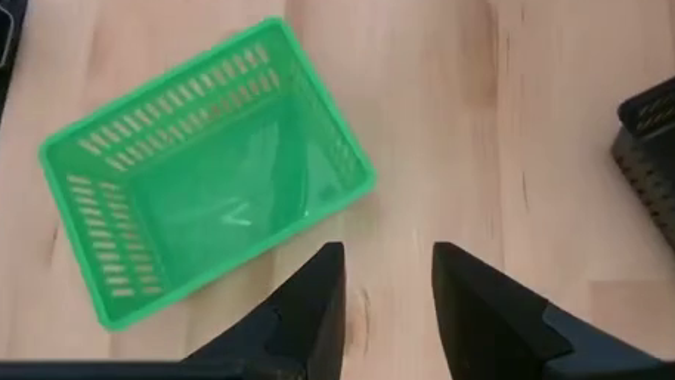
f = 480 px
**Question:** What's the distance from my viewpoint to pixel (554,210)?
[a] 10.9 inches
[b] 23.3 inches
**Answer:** [a] 10.9 inches

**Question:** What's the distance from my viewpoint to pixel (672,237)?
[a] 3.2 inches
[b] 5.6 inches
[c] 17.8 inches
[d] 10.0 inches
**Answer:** [d] 10.0 inches

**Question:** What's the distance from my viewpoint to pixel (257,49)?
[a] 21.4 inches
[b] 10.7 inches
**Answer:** [b] 10.7 inches

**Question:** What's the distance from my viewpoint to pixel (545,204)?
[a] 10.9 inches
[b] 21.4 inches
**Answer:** [a] 10.9 inches

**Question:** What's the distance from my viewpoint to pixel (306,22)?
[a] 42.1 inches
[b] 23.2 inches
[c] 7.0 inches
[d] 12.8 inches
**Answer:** [d] 12.8 inches

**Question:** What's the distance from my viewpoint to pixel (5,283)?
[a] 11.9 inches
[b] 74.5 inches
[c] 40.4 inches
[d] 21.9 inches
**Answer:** [a] 11.9 inches

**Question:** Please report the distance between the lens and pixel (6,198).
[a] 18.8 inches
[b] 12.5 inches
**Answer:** [b] 12.5 inches

